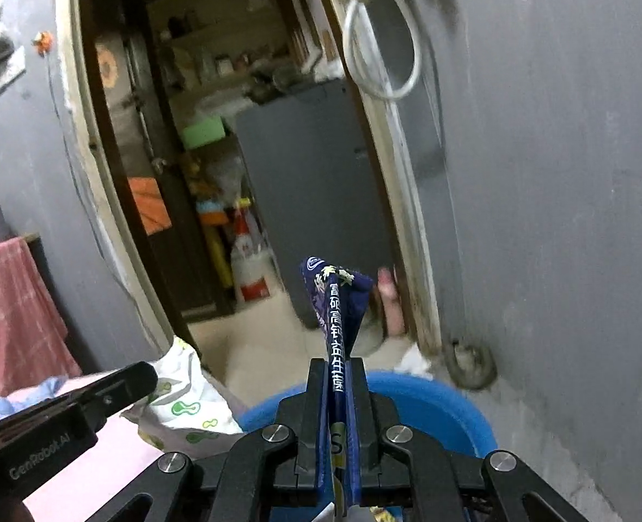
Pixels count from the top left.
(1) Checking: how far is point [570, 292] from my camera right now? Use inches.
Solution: 17.5 inches
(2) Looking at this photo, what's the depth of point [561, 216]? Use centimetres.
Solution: 42.5 centimetres
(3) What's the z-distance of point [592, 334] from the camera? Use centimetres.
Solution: 39.7 centimetres
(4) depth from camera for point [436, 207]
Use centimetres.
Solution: 80.9 centimetres
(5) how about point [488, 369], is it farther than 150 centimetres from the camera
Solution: No
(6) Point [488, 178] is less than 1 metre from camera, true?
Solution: Yes
